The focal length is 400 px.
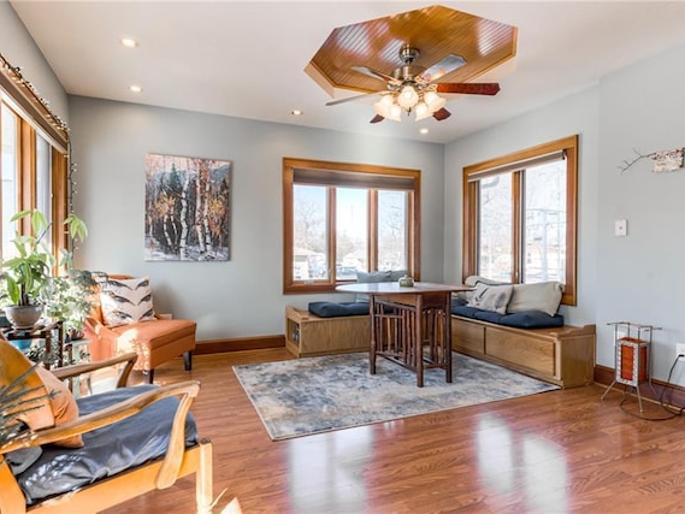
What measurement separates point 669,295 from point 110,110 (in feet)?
16.8

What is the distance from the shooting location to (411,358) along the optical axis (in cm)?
359

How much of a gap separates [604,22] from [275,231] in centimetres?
344

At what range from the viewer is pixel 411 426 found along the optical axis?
2.60 meters

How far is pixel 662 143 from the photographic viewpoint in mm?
3066

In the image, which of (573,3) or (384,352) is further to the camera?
(384,352)

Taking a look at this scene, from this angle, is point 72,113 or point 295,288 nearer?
point 72,113

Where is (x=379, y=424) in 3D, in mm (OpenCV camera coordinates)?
(240, 1088, 2633)

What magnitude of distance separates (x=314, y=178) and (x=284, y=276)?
4.02 feet

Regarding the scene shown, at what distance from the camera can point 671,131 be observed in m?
3.01

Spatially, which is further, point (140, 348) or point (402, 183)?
point (402, 183)

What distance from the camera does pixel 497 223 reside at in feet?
16.1

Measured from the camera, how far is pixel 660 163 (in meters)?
3.06

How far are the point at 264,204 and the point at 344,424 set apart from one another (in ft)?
9.15

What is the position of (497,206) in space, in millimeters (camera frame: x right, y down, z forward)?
(1862, -608, 4904)

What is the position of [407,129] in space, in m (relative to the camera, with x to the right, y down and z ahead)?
(0.79, -1.55, 4.93)

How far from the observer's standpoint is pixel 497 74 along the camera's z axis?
3426 mm

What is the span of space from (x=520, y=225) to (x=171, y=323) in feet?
12.5

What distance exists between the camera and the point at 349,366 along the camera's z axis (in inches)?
155

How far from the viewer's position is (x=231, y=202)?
14.7ft

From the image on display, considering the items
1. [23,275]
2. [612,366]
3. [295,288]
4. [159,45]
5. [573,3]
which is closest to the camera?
[23,275]

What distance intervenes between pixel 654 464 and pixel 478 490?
1.04m

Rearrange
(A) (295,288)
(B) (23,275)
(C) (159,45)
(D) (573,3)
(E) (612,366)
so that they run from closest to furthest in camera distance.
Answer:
(B) (23,275) < (D) (573,3) < (C) (159,45) < (E) (612,366) < (A) (295,288)
